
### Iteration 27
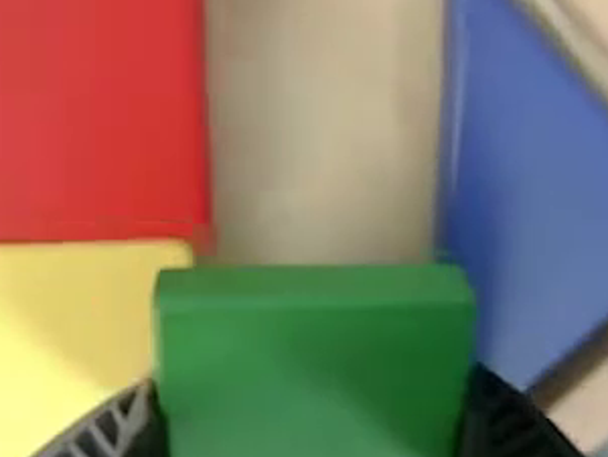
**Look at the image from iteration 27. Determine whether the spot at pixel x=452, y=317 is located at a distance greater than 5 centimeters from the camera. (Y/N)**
Y

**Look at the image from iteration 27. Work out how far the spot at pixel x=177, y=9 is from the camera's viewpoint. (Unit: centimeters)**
11.4 centimeters


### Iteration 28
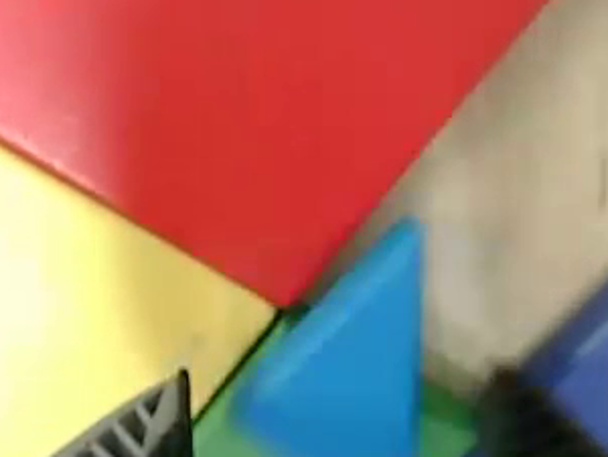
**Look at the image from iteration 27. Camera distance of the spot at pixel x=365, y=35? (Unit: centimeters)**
12.1 centimeters

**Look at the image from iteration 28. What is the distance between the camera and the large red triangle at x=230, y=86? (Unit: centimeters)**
10.9 centimeters

